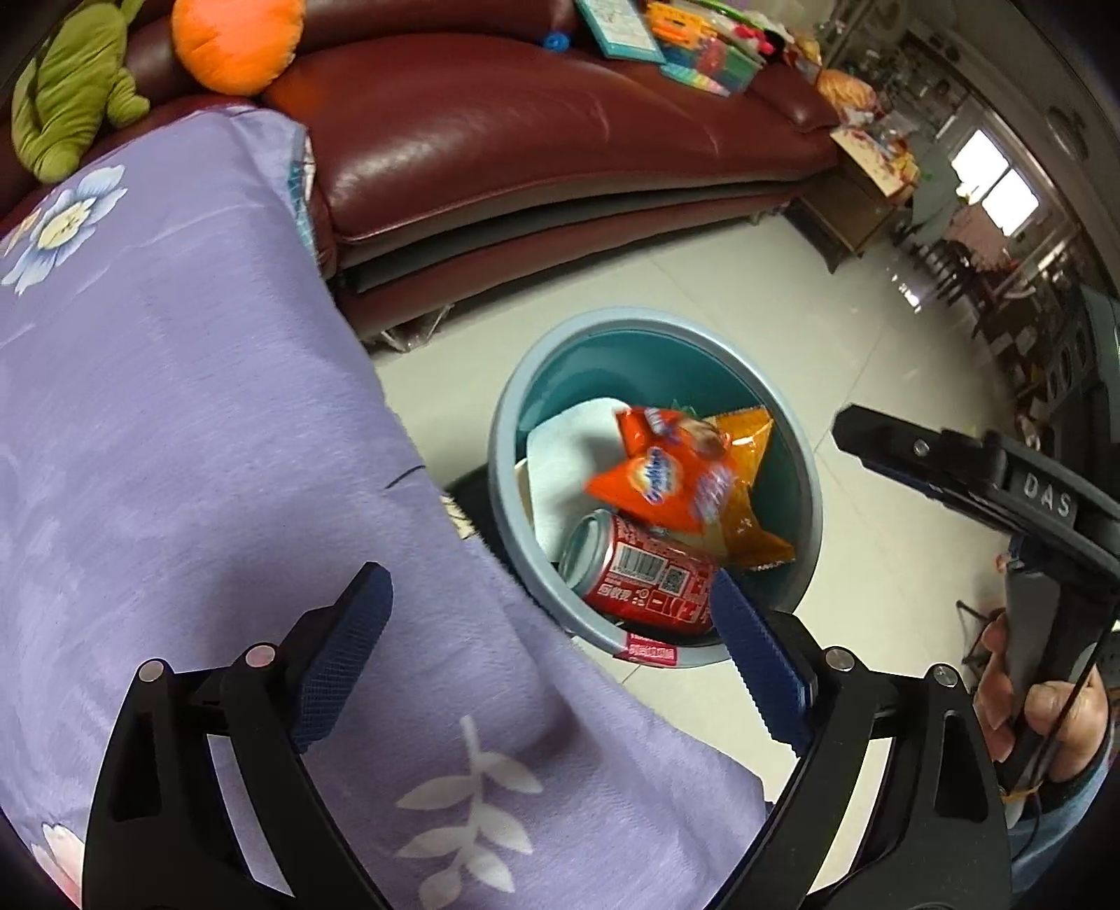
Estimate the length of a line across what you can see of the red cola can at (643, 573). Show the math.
Real span ≈ 4.9 cm
Edges: (623, 619), (660, 537)
Apparent span = √((660 − 623)² + (619 − 537)²) = 90 px
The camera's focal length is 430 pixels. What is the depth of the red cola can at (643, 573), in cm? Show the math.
Distance = focal length × real span ÷ apparent span = 430 × 4.9 ÷ 90 = 23.4 cm
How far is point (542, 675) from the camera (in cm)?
13.2
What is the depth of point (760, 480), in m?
0.306
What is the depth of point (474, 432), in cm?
69.7
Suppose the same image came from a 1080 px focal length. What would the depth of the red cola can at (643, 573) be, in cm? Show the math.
Distance = focal length × real span ÷ apparent span = 1080 × 4.9 ÷ 90 = 58.8 cm
